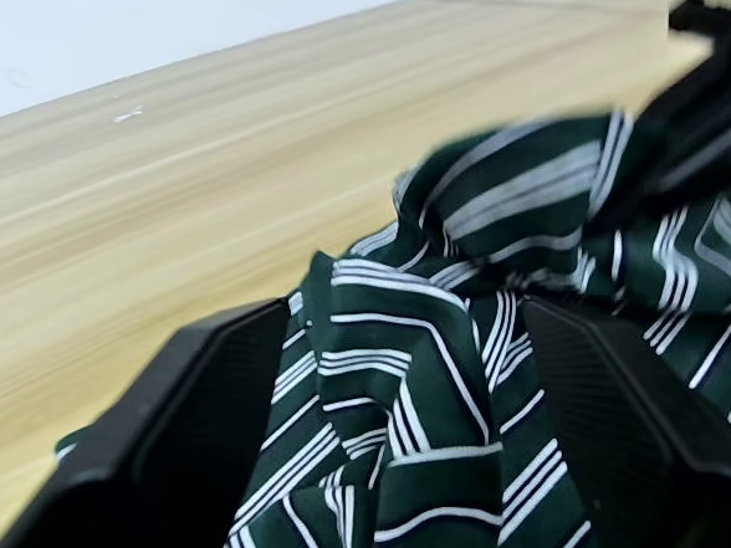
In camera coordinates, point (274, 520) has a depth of 13 cm.
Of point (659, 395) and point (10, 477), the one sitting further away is point (10, 477).
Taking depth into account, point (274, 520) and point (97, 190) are 33 cm apart.
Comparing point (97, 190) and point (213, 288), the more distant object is point (97, 190).
